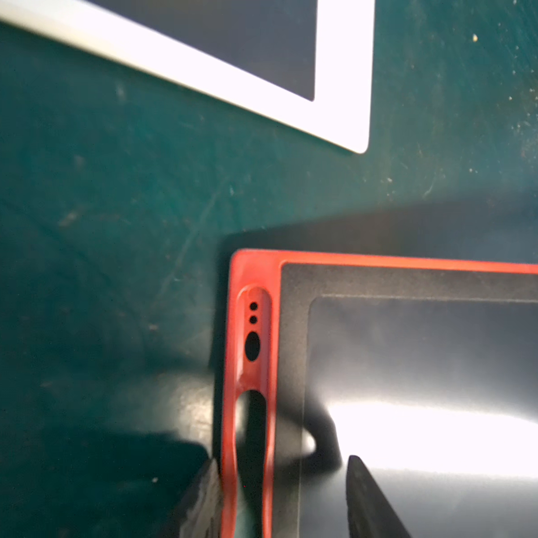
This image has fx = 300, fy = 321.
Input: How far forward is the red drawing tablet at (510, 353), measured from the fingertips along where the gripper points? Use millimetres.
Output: 29
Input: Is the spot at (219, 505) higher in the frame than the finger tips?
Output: no
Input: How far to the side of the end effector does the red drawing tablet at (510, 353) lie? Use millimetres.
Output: right by 86
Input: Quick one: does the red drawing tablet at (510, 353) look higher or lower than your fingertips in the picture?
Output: higher
